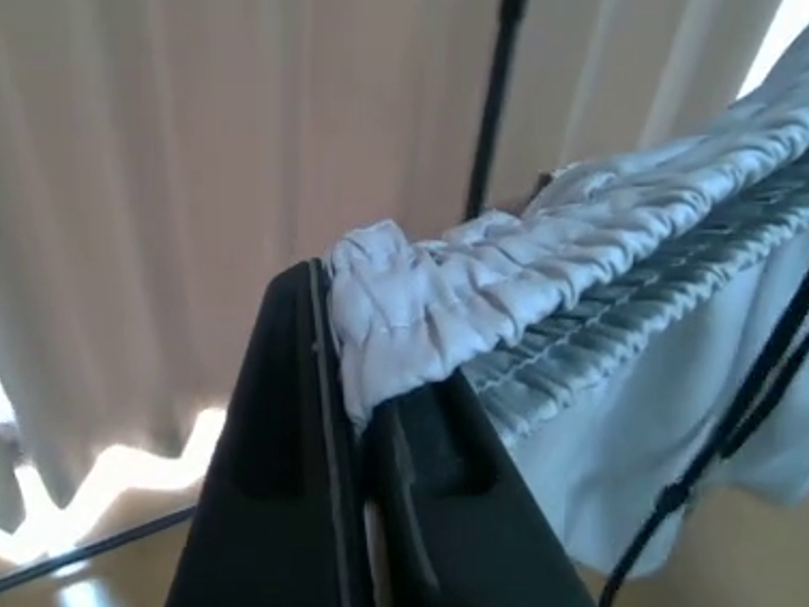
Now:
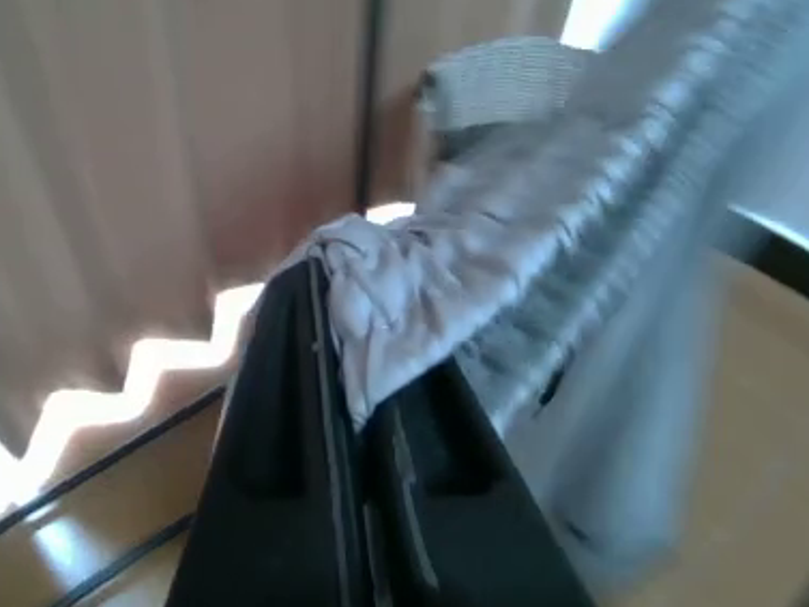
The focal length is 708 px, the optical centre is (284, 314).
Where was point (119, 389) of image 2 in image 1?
[176, 455]
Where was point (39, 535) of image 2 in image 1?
[65, 592]
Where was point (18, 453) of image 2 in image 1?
[61, 502]
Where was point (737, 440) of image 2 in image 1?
out of view
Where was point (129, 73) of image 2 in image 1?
[240, 139]
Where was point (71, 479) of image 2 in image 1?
[109, 540]
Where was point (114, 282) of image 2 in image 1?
[190, 345]
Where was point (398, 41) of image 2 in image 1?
[515, 153]
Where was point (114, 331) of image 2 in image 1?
[182, 395]
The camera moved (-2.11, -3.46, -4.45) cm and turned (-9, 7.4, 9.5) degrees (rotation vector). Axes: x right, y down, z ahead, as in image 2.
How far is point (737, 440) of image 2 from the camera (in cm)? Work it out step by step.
Same point in image 1: out of view, so can't triangulate
Depth ~ 114.6 cm
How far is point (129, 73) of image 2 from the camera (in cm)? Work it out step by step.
Same point in image 1: (240, 139)
Lens distortion: small
With the camera's turn undone = (240, 139) rotated by (9, -7.4, -9.5) degrees = (102, 29)
Parallax in y = 29 - 73 = -44 px
Pixels from centre = 29 - 314 = -285 px
Depth = (focal length * move down - pixels from centre * move ahead) / parallax = (708 * (-3.46) - (-285) * (-4.45)) / (-44) = (-2449.68 - 1268.25) / (-44) = -3717.93 / (-44) = 84.5 cm
